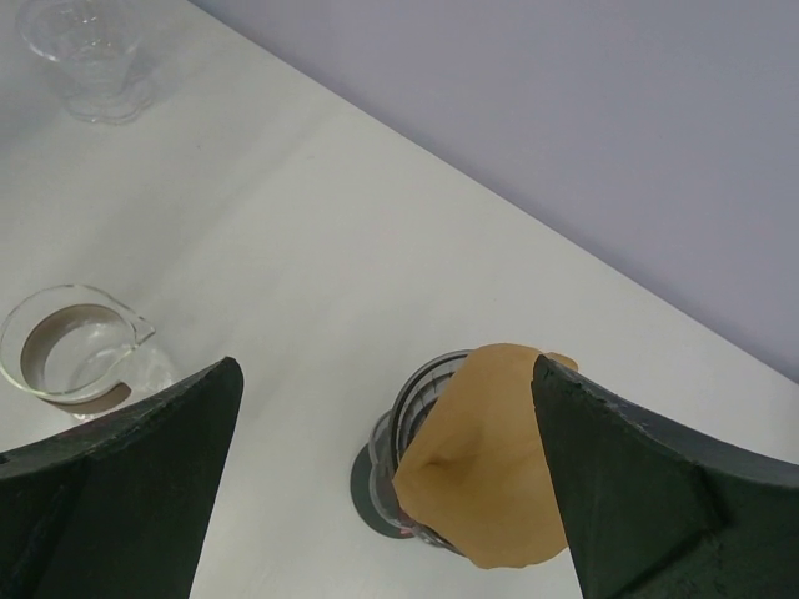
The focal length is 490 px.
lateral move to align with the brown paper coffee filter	right 0.04 metres
